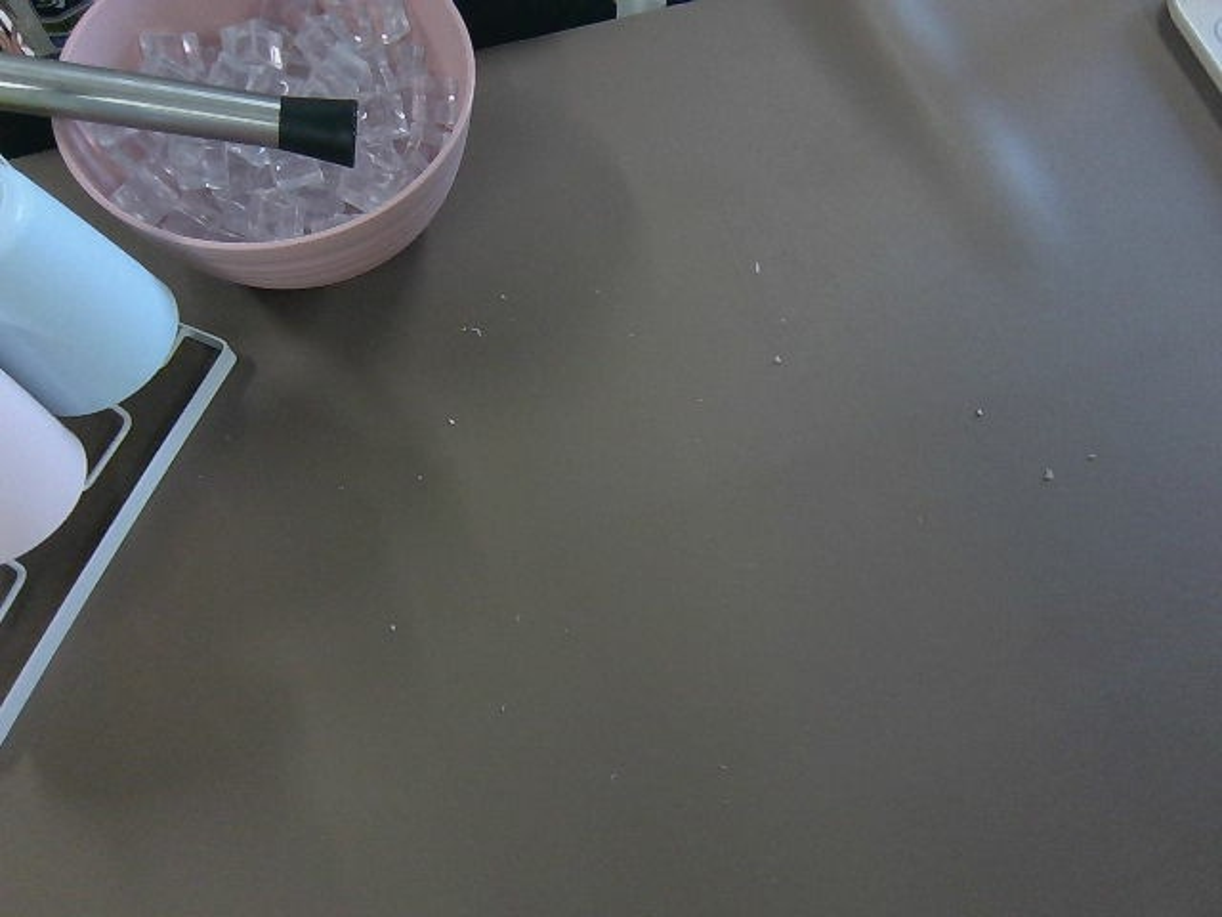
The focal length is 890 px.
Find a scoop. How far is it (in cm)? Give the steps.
Location: (316, 128)
Opposite edges: (174, 132), (181, 81)
Size in the image = sqrt((181 - 174)^2 + (132 - 81)^2) = 51 px
Actual size ≈ 2.4 cm
Distance = focal length * actual size / size in the image = 890 * 2.4 / 51 = 41.9 cm
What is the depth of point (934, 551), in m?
0.46
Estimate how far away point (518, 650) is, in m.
0.43
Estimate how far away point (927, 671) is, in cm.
43.8
